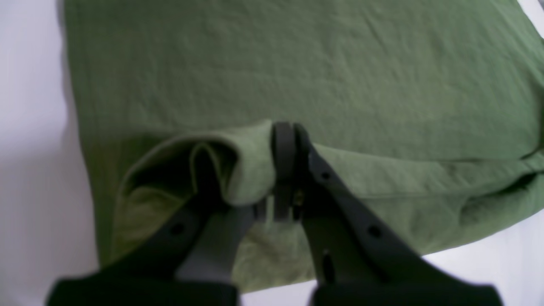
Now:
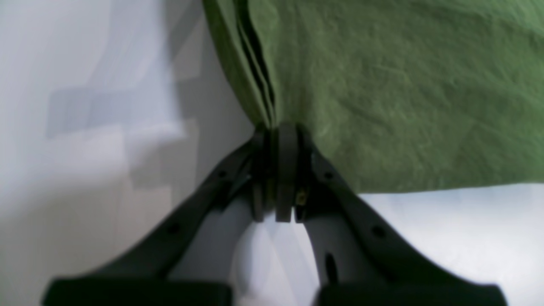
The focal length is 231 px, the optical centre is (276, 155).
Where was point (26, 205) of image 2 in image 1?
out of view
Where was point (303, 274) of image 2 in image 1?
out of view
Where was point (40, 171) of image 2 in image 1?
out of view
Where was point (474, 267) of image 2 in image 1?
out of view
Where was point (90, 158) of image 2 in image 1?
out of view
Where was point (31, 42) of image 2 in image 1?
out of view
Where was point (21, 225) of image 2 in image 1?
out of view
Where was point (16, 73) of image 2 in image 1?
out of view
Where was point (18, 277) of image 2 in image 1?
out of view
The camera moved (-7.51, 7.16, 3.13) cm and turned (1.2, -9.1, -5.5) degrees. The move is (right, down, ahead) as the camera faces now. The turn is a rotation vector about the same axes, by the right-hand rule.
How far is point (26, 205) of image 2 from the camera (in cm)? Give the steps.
In image 1: out of view, so can't triangulate
Estimated depth ≈ 10.4 cm
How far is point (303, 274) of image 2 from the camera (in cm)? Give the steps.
In image 1: out of view, so can't triangulate
Estimated depth ≈ 11.2 cm
